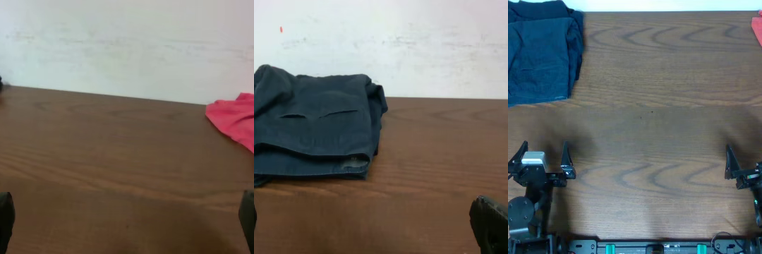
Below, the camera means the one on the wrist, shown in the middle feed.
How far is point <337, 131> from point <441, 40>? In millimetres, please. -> approximately 394 mm
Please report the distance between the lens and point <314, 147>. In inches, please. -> approximately 11.0 in
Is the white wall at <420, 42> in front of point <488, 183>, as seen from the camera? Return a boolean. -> false
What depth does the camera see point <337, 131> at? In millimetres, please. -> approximately 310 mm
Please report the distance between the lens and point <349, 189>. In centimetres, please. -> approximately 33.0 cm
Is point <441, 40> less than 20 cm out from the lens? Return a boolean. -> false
